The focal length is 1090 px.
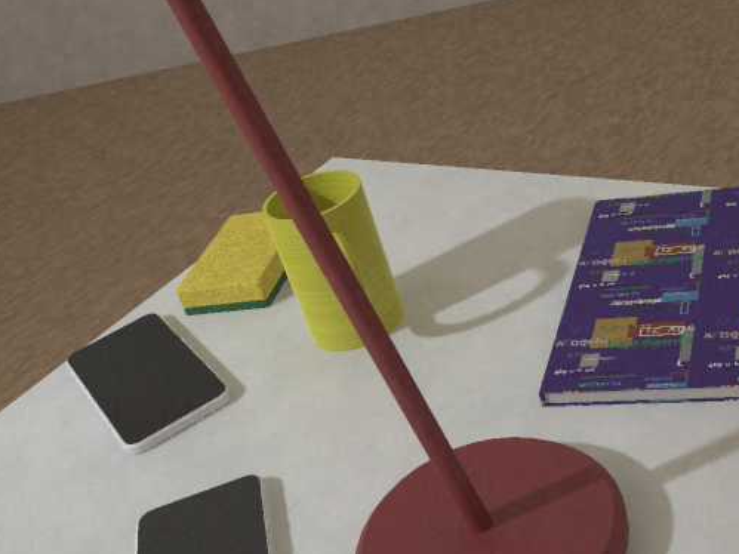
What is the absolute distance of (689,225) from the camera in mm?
724

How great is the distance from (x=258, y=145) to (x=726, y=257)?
1.187 feet

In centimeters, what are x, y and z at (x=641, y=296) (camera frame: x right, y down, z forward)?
(17.0, 1.3, 67.1)

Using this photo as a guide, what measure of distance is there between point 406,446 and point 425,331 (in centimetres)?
11.6

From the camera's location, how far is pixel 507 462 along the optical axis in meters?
0.570

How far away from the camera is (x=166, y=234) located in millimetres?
2673

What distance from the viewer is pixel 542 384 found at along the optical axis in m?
0.628

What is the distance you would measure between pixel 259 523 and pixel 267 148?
246 millimetres

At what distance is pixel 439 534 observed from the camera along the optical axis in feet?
1.776

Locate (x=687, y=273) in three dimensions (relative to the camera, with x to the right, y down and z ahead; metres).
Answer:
(0.201, -0.002, 0.678)

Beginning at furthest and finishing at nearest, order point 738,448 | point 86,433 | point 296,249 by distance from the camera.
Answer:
point 86,433 > point 296,249 > point 738,448

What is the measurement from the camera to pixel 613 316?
2.176ft

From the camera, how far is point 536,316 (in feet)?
2.322

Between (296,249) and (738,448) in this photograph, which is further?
(296,249)

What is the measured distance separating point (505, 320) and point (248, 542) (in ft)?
0.739

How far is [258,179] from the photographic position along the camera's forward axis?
279.8 centimetres
